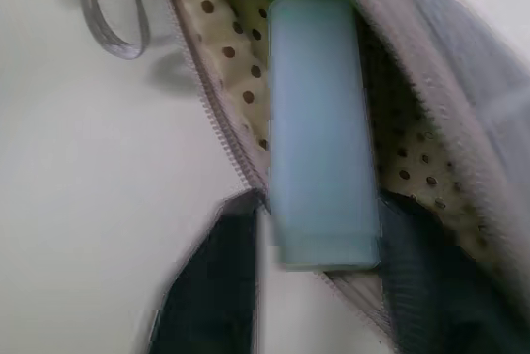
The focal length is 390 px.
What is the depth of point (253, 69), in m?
0.102
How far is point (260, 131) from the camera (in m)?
0.096
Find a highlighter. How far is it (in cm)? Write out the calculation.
Location: (320, 129)
Edges: (271, 111), (365, 102)
Span in the image = sqrt((365 - 271)^2 + (111 - 102)^2) = 94 px
Real span: about 2.3 cm
Distance from the camera = focal length * real span / span in the image = 390 * 2.3 / 94 = 9.5 cm
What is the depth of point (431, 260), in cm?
6.7
